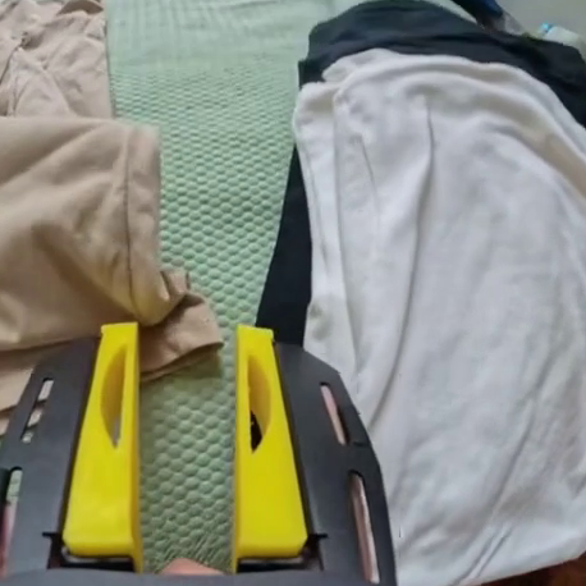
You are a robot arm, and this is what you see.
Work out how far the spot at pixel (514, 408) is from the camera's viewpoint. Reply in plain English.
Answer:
It's about 15.7 cm away.
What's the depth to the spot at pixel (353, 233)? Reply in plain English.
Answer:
I'd say 17.6 cm.
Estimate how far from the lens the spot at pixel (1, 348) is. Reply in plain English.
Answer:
Looks like 13.5 cm.
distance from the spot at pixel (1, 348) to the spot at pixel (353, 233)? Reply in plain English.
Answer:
Straight line: 18.6 cm.
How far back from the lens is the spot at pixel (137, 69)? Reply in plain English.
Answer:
Maybe 25.1 cm.
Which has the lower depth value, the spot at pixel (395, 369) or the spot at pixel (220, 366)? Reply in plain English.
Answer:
The spot at pixel (395, 369) is nearer the lens.
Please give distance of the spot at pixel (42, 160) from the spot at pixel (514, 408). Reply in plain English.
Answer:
Straight line: 27.0 cm.
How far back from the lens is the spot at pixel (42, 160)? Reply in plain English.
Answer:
That's 15.0 cm.
